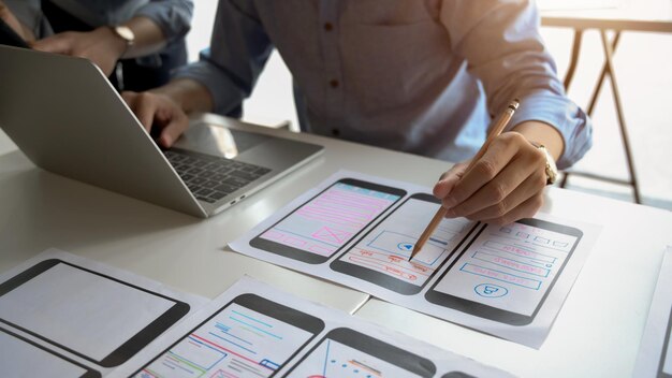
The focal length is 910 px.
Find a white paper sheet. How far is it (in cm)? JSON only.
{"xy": [446, 261], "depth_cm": 77.5}
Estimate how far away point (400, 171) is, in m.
0.946
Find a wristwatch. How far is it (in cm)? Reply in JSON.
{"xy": [549, 163], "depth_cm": 82.3}
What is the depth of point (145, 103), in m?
1.041
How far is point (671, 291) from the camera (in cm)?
72.7
